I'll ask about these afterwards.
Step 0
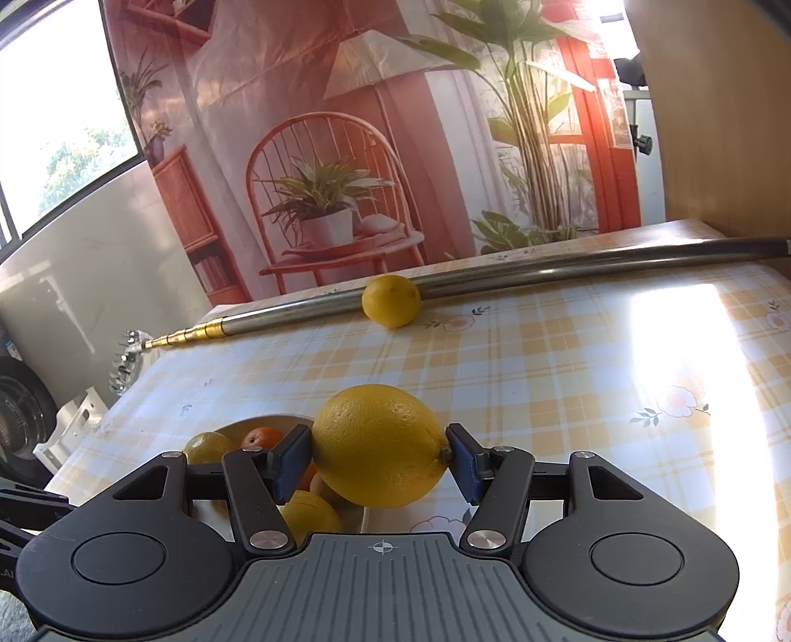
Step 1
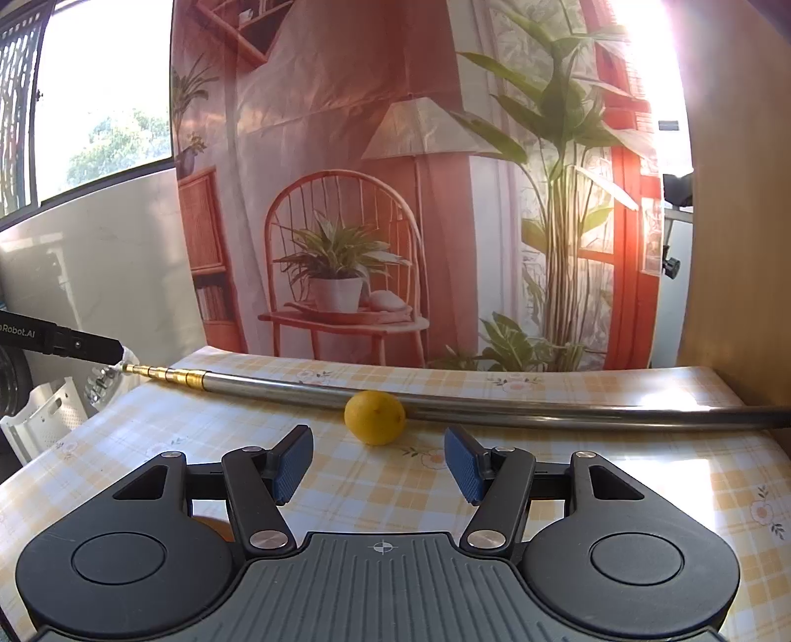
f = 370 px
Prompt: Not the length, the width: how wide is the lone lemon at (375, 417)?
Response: Roughly 55 mm.

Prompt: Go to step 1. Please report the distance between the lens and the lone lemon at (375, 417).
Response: Somewhere near 342 mm.

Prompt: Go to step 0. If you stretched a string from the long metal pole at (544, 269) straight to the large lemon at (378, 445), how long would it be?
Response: Approximately 318 mm.

